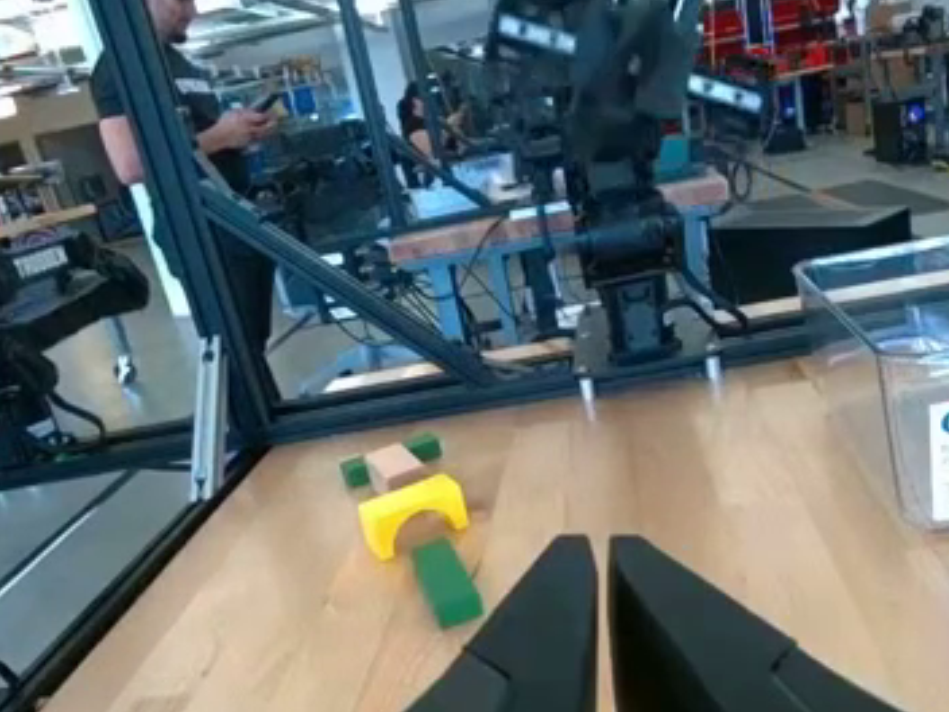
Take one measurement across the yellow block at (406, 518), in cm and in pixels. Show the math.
Physical size ≈ 6.4 cm
Endpoints: (364, 535), (462, 498)
Size in pixels = √((462 − 364)² + (535 − 498)²) = 105 px
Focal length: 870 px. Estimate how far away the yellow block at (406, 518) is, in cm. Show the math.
Distance from the camera = focal length × physical size / size in pixels = 870 × 6.4 / 105 = 53.0 cm
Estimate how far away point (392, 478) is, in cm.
61.3
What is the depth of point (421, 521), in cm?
53.8
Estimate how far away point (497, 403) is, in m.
0.754
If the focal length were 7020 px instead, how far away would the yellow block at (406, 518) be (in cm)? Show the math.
Distance from the camera = focal length × physical size / size in pixels = 7020 × 6.4 / 105 = 427.9 cm
